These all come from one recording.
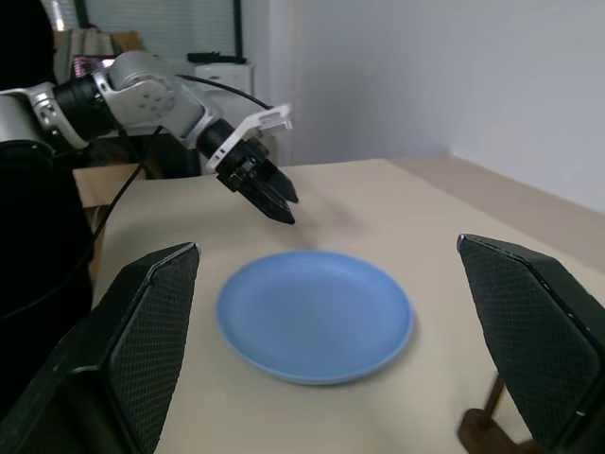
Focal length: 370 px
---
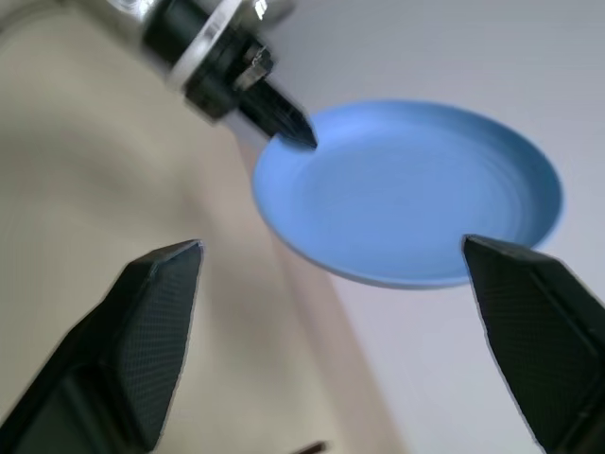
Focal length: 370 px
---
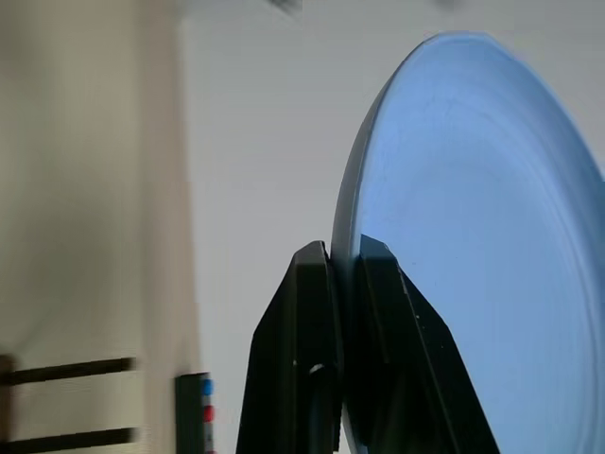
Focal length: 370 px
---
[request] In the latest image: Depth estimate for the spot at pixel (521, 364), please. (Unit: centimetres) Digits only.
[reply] 15.5
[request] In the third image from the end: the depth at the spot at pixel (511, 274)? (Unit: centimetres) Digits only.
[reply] 7.7
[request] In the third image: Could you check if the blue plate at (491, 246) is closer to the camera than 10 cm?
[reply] No.
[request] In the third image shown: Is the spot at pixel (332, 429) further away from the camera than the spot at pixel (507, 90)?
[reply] No.
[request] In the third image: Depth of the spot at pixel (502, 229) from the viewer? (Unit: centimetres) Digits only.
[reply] 16.6
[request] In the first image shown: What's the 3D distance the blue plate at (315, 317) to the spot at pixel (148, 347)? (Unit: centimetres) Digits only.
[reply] 30.3
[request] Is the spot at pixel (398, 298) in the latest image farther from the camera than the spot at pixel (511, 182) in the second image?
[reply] No.
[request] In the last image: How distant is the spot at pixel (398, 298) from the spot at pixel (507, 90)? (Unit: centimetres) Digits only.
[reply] 14.6
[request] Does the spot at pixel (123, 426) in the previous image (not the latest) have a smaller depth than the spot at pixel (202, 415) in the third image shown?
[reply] Yes.
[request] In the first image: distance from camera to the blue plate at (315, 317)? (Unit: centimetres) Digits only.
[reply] 36.1
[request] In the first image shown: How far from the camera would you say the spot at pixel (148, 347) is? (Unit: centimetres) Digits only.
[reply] 6.8
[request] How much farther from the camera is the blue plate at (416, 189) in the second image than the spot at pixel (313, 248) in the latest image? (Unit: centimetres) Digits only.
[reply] 16.0
